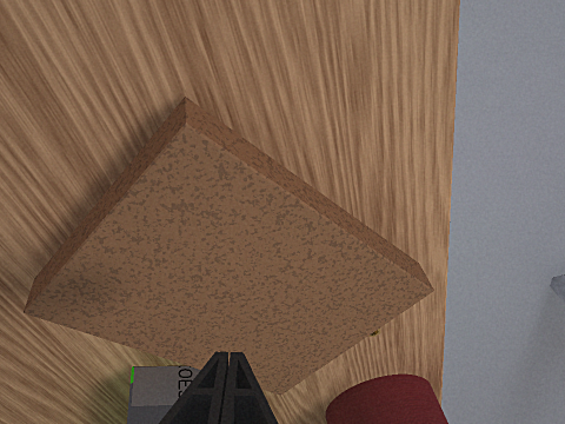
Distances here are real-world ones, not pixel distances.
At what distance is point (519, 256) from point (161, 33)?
78.85 inches

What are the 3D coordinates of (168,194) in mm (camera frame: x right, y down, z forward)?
(-46, -7, 177)

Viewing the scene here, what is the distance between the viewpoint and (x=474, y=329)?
2.181 m

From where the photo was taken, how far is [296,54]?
173 mm

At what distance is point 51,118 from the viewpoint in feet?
0.564

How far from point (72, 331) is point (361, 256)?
171 mm

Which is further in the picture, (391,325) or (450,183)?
(391,325)

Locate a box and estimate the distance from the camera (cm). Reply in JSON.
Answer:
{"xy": [224, 260], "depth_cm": 20.7}

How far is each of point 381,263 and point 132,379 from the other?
0.175m

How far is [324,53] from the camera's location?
175 millimetres

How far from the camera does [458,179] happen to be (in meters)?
1.519

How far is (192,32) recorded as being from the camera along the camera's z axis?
161mm

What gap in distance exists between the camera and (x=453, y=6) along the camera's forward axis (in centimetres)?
17.3

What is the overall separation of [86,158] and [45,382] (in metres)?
0.177

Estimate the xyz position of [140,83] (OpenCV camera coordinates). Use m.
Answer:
(-0.055, -0.050, 0.169)

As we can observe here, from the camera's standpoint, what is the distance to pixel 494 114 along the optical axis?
1.372m

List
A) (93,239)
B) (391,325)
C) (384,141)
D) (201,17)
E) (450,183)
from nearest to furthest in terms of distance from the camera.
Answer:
(201,17) → (93,239) → (384,141) → (450,183) → (391,325)
